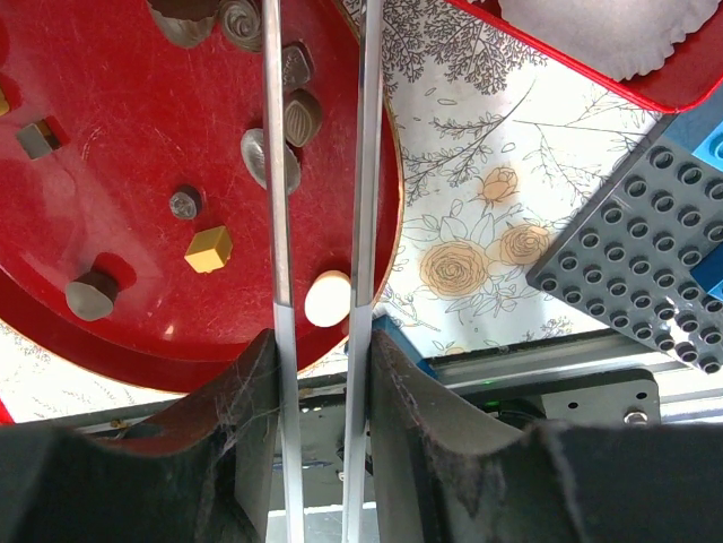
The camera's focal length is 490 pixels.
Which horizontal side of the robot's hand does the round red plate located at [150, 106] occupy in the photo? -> Left.
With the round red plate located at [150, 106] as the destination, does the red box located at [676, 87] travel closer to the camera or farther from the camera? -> Farther.
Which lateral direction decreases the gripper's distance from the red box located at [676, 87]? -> Right.
